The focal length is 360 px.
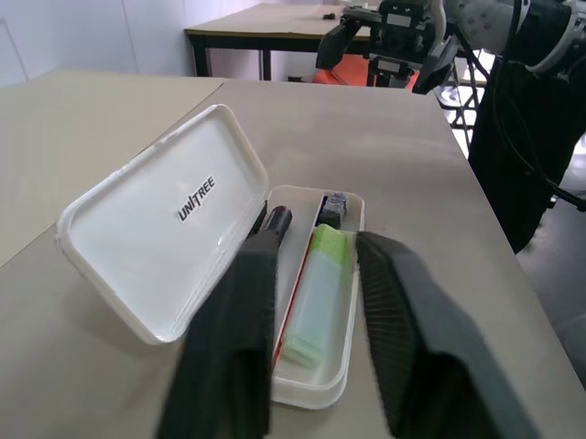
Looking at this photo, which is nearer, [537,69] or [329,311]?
[329,311]

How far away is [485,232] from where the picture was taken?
1.052ft

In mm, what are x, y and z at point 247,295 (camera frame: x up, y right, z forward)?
(-14, -8, 67)

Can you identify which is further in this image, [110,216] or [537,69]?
[537,69]

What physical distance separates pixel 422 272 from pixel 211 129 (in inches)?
9.41

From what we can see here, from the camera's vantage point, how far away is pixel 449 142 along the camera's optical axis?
480mm

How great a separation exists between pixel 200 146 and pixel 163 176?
0.05 m

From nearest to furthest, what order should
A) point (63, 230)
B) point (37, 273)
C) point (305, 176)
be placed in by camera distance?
1. point (63, 230)
2. point (37, 273)
3. point (305, 176)

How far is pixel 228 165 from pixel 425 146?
0.29 metres

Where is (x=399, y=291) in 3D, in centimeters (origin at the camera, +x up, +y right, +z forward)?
(-1.3, 2.0, 6.8)

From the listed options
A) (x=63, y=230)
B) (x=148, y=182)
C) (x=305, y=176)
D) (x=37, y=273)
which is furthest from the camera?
(x=305, y=176)

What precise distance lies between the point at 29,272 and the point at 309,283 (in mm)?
214

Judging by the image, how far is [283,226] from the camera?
289 millimetres

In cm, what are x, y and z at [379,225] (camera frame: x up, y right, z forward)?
(-0.4, 7.7, 32.4)

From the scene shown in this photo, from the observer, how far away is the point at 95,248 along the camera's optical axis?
0.17 m

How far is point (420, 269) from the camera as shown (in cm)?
7.4

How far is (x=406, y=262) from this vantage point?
76mm

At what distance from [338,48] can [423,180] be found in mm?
172

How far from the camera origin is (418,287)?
0.225ft

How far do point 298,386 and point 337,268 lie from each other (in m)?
0.09

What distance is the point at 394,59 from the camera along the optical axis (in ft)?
1.03

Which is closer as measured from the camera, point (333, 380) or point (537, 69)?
point (333, 380)

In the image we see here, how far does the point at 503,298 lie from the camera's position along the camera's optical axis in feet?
0.84
